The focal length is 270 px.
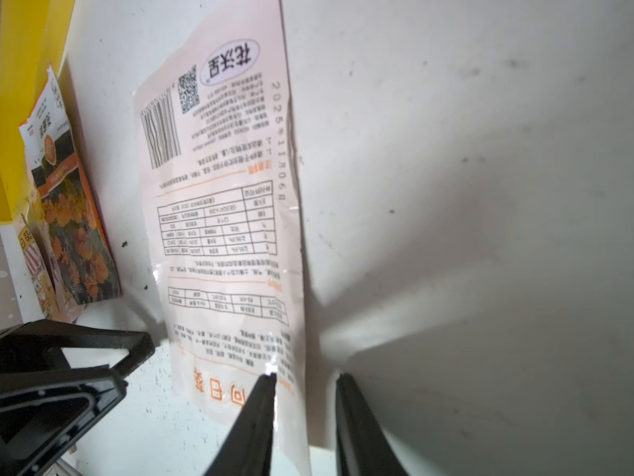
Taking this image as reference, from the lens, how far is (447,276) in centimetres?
7.4

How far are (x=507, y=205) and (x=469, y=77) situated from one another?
0.095ft

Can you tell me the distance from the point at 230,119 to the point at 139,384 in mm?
215

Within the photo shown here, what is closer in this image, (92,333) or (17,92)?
(92,333)

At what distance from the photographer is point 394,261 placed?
3.18 inches

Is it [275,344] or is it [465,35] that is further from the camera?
[275,344]

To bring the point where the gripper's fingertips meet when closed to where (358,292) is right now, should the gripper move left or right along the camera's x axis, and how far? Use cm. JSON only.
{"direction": "right", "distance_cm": 1.8}

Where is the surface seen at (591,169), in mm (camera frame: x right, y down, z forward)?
(54, -13, 56)

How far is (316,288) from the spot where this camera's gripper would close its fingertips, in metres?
0.033

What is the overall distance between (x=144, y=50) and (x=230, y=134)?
0.077 metres

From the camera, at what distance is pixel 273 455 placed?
0.128 meters

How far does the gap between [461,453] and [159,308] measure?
16.9 centimetres

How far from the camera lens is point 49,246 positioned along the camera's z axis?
0.294 meters

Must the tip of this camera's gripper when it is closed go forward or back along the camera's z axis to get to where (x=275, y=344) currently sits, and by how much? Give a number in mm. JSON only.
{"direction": "forward", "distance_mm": 19}

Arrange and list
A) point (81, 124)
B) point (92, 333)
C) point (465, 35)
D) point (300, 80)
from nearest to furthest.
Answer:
point (465, 35) → point (300, 80) → point (92, 333) → point (81, 124)

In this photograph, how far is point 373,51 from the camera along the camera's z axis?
7.3 cm

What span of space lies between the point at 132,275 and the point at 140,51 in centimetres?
13.1

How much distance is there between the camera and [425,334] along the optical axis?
0.080 meters

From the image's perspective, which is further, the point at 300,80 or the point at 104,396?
the point at 104,396

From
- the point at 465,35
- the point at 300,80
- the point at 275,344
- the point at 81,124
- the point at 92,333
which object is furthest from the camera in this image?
the point at 81,124

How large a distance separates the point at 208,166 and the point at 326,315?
7.9cm

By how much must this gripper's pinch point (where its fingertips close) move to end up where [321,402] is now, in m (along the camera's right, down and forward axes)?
(0.006, 0.011, 0.010)

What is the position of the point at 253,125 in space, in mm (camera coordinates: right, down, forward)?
(-24, -40, 100)

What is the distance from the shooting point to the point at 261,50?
9.3cm

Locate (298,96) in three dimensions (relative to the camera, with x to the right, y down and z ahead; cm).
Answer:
(-0.6, -4.4, 8.8)

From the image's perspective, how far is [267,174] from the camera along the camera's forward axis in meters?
0.100

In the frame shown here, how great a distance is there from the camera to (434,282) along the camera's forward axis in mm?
76
